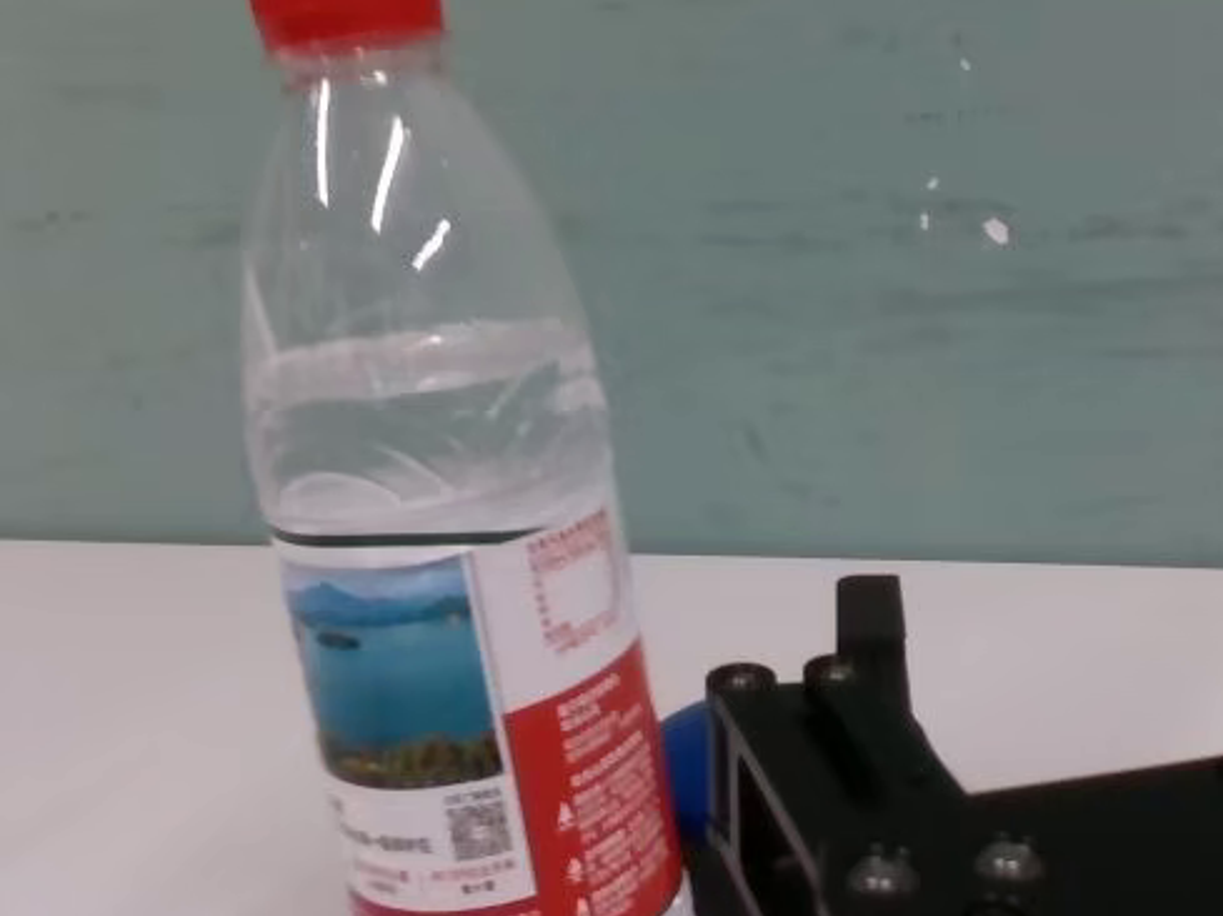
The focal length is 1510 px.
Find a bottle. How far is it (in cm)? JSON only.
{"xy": [426, 406], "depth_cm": 25.7}
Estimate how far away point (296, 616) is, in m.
0.27
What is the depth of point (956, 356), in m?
0.55
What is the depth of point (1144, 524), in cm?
54.0
